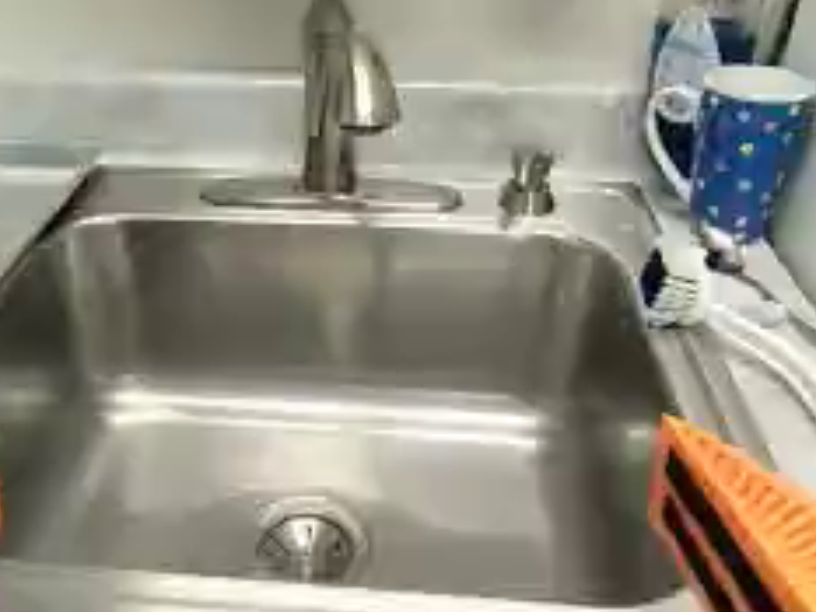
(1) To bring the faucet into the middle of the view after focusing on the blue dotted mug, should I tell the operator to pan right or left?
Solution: left
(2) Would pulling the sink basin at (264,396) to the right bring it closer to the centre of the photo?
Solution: yes
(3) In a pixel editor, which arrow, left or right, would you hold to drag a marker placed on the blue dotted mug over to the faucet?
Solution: left
